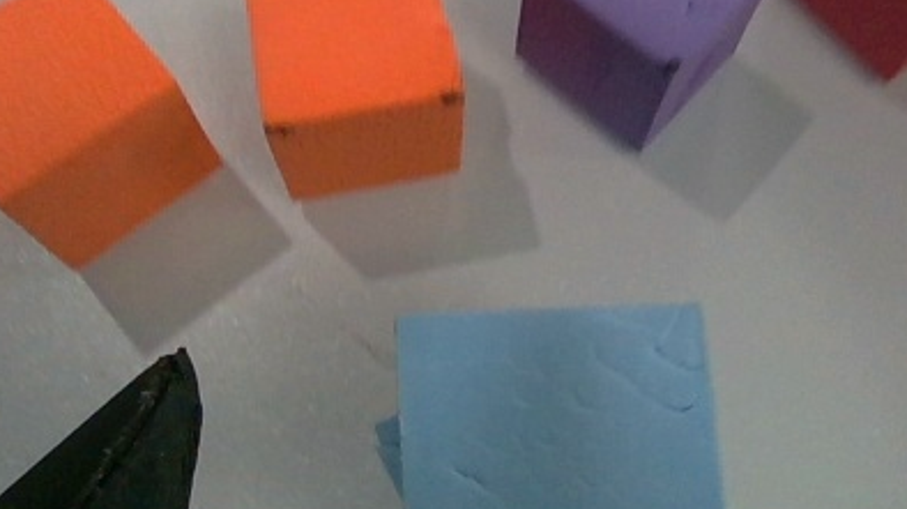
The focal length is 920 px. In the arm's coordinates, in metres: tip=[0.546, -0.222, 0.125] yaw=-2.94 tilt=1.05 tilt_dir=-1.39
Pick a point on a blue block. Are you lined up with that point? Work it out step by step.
Blue block: pixel (562, 491)
Going straight down, the gripper lands at: (492, 470)
Gap right in the image ≈ 0.013 m
Gap up in the image ≈ -0.004 m
Image right, in the arm's axes = (cos(yaw), sin(yaw)) = (cos(-2.94), sin(-2.94)) = (-0.980, -0.200)
Image up, in the arm's axes = (-sin(yaw), cos(yaw)) = (0.200, -0.980)
Move = gap right × image right + gap up × image up = 0.013 × (-0.980, -0.200) + (-0.004) × (0.200, -0.980) = (-0.014, 0.001) m
New position = tip + move = (0.546, -0.222) + (-0.014, 0.001) = (0.532, -0.221) m
Distance to move = √((-0.014)² + 0.001²) = 0.014 m
Lined up (within 0.02 m)? 0.014 < 0.02, so yes
